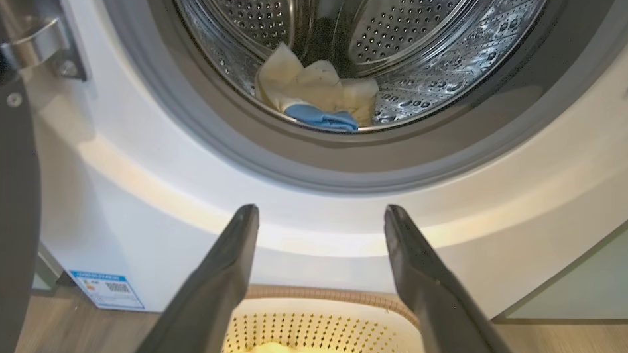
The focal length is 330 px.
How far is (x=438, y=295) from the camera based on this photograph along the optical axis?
0.230ft

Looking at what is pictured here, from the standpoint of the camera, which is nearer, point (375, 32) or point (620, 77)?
point (620, 77)

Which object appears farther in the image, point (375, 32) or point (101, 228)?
point (375, 32)

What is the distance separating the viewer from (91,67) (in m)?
0.221

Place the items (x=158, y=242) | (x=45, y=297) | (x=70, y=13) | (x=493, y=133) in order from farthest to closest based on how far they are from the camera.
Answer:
1. (x=45, y=297)
2. (x=158, y=242)
3. (x=493, y=133)
4. (x=70, y=13)

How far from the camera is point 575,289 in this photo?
0.422 m

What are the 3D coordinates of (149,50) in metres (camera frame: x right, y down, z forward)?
(-0.108, -0.084, 0.212)

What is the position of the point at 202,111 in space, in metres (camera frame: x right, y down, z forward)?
(-0.085, -0.050, 0.250)

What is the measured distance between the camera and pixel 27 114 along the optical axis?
0.627ft

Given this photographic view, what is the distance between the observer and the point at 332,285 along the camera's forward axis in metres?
0.410

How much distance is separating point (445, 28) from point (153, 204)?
1.692 ft

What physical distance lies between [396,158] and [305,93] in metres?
0.171

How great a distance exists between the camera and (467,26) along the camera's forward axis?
0.503m

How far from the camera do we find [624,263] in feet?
1.226

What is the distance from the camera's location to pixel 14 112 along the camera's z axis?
0.594 ft

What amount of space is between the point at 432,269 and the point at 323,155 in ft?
0.781

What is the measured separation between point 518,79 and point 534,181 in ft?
0.311
